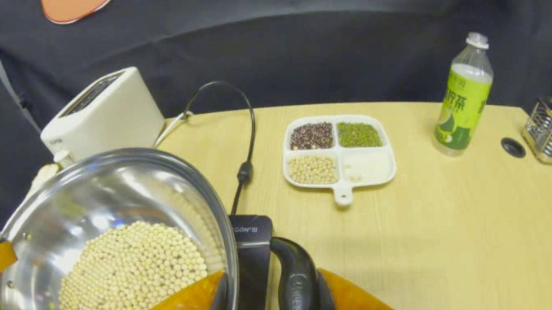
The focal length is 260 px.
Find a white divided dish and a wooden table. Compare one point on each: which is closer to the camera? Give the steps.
White divided dish: at (340, 155), depth ≈ 36.1 cm
Wooden table: at (476, 241), depth ≈ 23.6 cm
Depths: 23.6 < 36.1
Closer to the camera: wooden table
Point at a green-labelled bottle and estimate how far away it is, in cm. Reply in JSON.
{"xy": [463, 94], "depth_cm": 26.1}
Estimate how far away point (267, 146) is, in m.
0.42
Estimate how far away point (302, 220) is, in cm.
31.6
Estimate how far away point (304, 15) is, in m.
0.44
